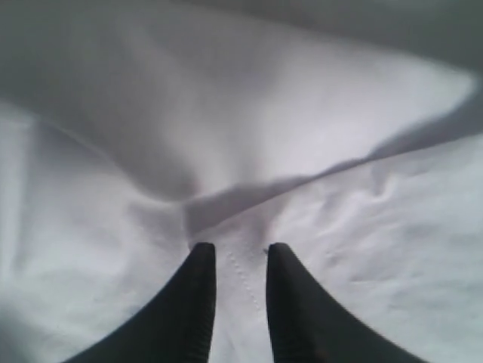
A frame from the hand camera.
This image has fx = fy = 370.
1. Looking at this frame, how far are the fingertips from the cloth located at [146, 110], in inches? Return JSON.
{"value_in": 2.3}
